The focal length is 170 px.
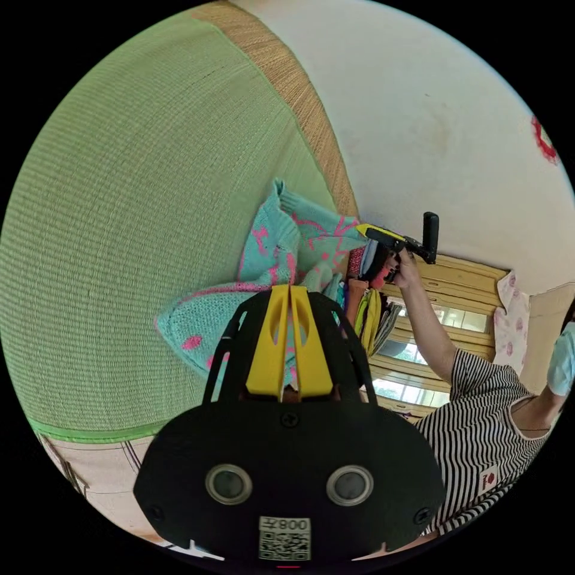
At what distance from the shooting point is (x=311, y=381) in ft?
0.215

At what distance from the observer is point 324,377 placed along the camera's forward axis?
0.217 feet

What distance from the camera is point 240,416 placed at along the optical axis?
4.7 cm

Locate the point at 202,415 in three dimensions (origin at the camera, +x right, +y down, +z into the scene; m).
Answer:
(-0.031, 0.044, 0.046)

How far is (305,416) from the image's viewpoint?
0.048 meters

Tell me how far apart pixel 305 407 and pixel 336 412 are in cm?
1.1

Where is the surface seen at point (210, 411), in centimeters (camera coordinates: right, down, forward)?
(-2.9, 4.2, 4.8)

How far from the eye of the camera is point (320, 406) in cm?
5.1

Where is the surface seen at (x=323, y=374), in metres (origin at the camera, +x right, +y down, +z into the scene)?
(0.015, 0.035, 0.067)

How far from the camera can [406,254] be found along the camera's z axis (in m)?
0.301

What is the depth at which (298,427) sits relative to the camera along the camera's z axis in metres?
0.045

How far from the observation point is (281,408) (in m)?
0.050

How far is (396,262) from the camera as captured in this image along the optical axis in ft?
1.040
